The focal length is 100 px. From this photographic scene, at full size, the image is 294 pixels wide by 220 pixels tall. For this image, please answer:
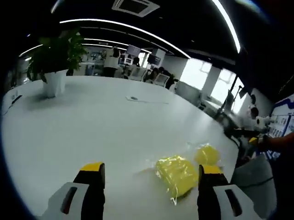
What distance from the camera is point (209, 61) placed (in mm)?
3706

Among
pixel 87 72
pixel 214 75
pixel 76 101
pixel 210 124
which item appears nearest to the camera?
pixel 76 101

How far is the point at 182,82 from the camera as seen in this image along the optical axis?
4.858 ft

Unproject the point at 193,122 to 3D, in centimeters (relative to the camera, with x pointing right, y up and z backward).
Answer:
(23.3, -1.6, -51.9)

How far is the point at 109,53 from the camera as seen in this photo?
1.888m

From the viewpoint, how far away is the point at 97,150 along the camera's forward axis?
0.621ft

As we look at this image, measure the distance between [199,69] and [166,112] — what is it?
515.1cm

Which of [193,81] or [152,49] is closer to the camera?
[193,81]

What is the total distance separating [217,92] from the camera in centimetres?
367.1

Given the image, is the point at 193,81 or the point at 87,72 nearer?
the point at 87,72

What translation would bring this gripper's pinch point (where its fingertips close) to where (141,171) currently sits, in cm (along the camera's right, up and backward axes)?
(-2.0, -6.0, -6.2)

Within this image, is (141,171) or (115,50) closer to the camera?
(141,171)

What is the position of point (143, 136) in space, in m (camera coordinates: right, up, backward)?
(-0.024, -0.049, -0.291)

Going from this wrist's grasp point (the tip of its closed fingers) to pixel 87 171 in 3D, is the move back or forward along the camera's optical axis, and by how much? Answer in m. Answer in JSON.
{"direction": "back", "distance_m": 0.051}

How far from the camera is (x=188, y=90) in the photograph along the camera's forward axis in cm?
149.8

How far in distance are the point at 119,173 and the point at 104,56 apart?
2873mm

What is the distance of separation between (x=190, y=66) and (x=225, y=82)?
7.098 feet

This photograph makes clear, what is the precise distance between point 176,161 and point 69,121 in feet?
1.029

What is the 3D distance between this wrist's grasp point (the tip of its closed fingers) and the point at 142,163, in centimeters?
9.7

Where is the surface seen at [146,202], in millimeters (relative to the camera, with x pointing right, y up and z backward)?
(-10, -148, -128)

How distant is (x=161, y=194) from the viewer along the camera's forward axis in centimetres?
14.9

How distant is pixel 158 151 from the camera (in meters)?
0.255

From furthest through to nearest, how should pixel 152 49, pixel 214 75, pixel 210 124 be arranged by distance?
pixel 152 49
pixel 214 75
pixel 210 124

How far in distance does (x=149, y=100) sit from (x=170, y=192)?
20.31 inches

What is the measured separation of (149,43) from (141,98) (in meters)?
5.573

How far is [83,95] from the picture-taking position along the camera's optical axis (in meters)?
0.372

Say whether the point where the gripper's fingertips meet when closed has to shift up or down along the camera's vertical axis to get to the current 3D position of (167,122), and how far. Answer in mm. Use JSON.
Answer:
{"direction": "up", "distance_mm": 37}
